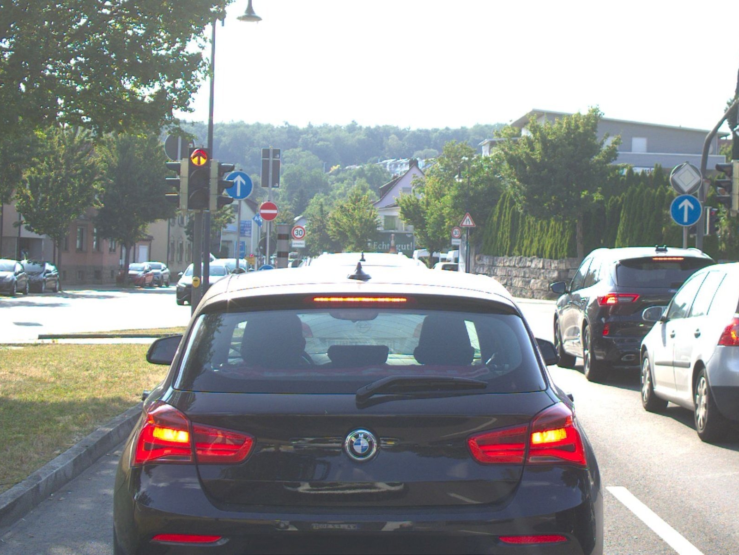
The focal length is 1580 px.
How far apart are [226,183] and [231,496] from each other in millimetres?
24203

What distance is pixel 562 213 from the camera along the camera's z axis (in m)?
61.9

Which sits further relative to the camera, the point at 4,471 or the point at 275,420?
the point at 4,471

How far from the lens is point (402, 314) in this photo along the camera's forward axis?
5544 millimetres

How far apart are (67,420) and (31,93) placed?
431cm

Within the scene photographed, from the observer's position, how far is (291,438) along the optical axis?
510cm

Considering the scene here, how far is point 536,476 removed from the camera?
5165 millimetres

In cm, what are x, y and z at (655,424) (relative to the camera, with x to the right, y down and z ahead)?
(260, 133, 1440)

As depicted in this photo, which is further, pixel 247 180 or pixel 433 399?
pixel 247 180

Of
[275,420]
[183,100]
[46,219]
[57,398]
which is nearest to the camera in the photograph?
[275,420]

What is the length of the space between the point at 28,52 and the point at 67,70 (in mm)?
1160

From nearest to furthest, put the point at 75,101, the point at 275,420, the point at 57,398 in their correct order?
the point at 275,420 → the point at 57,398 → the point at 75,101

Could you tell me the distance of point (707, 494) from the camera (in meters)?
10.2

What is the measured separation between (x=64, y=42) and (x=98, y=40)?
36cm

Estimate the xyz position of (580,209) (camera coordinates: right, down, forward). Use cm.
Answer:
(819, -263, 6146)

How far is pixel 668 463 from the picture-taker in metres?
11.7

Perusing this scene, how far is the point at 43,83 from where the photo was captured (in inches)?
627

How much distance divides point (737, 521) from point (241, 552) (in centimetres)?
478

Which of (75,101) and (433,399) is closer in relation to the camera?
(433,399)

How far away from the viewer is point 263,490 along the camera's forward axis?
506cm

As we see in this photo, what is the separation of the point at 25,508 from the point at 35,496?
1.22ft

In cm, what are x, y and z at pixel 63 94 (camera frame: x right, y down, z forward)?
(-313, -186, 1620)

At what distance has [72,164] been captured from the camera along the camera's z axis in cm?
7634
